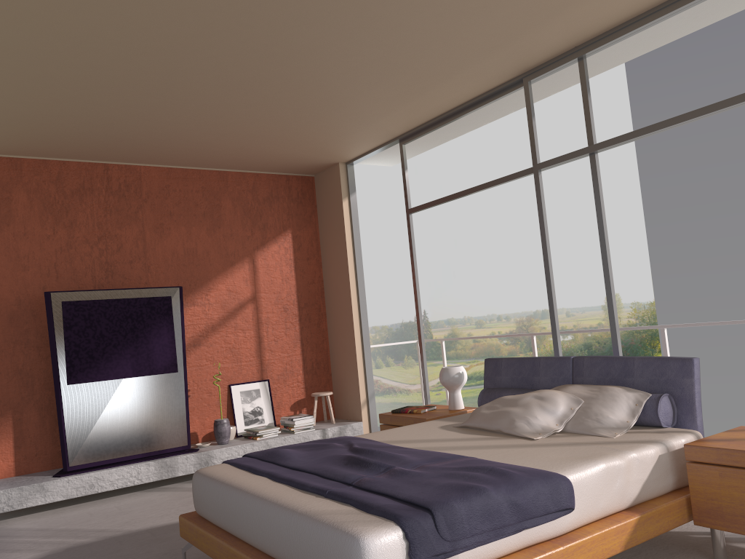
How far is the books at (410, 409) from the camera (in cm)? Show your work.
Edge pixels: (391, 410), (436, 408)
Real size ≈ 36.6 cm
Apparent size = √((436 − 391)² + (410 − 408)²) = 45 px
Focal length ≈ 650 px
Depth = focal length × real size / apparent size = 650 × 36.6 / 45 = 528.7 cm
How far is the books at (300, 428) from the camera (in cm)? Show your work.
Edge pixels: (282, 430), (315, 428)
Real size ≈ 34.7 cm
Apparent size = √((315 − 282)² + (430 − 428)²) = 33 px
Depth = focal length × real size / apparent size = 650 × 34.7 / 33 = 683.5 cm
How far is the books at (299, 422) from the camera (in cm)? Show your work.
Edge pixels: (280, 422), (314, 421)
Real size ≈ 36.5 cm
Apparent size = √((314 − 280)² + (422 − 421)²) = 34 px
Depth = focal length × real size / apparent size = 650 × 36.5 / 34 = 697.8 cm
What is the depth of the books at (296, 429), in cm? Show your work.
Edge pixels: (280, 431), (315, 429)
Real size ≈ 37.3 cm
Apparent size = √((315 − 280)² + (431 − 429)²) = 35 px
Depth = focal length × real size / apparent size = 650 × 37.3 / 35 = 692.7 cm
